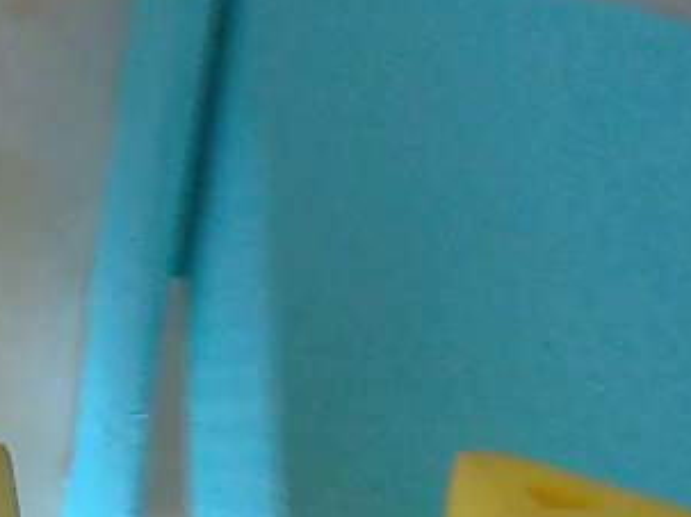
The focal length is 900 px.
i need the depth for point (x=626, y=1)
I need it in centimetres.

19 centimetres

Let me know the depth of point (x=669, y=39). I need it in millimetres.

152 millimetres

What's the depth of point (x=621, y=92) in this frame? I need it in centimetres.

15 centimetres

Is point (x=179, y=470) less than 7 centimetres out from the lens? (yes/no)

no

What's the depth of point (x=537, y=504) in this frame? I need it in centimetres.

8 centimetres

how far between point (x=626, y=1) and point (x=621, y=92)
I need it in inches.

2 inches

